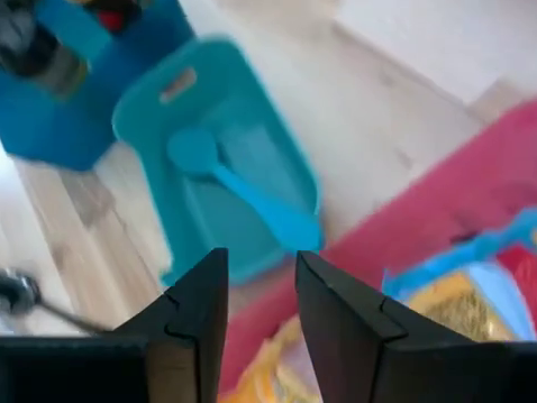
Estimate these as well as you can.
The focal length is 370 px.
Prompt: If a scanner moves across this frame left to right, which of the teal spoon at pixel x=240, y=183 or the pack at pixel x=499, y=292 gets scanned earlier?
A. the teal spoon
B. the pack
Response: A

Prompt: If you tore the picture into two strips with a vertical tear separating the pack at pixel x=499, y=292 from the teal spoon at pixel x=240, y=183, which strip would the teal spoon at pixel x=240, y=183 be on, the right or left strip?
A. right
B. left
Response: B

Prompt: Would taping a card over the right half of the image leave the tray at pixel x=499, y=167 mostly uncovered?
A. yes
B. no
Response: B

